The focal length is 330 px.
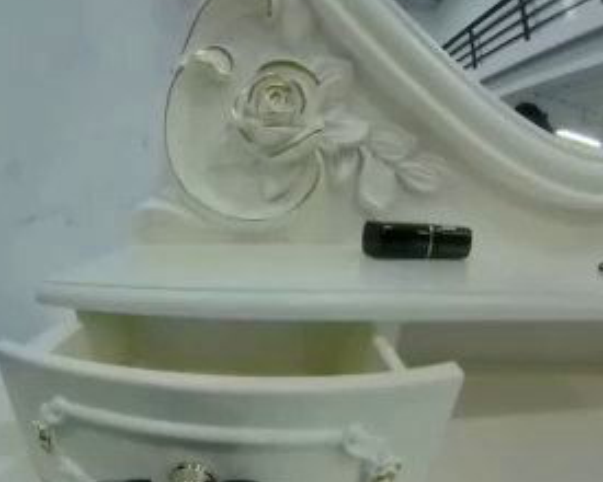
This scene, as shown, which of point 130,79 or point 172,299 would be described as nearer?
point 172,299

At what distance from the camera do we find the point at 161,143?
0.901 feet

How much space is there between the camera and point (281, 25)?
236mm

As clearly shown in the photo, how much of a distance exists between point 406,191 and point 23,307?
40.4cm

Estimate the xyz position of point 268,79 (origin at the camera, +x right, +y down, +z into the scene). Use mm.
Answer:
(-18, -110, 226)

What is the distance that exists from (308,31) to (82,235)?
0.870 ft

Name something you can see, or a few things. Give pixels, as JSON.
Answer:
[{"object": "drawer", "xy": [231, 395]}]

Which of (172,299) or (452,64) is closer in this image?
(172,299)

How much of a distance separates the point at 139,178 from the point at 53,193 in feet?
0.317

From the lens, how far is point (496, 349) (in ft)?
0.856

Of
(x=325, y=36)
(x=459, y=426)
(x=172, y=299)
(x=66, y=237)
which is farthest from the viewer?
(x=66, y=237)

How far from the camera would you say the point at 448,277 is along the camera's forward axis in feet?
0.575

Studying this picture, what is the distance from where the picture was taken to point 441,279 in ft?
0.554

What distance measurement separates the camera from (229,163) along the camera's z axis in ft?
0.818

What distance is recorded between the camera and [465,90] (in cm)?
24.4

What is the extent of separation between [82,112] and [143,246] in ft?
0.500

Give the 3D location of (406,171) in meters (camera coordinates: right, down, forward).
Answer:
(0.079, -0.052, 0.262)

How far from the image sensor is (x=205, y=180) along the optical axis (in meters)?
0.246
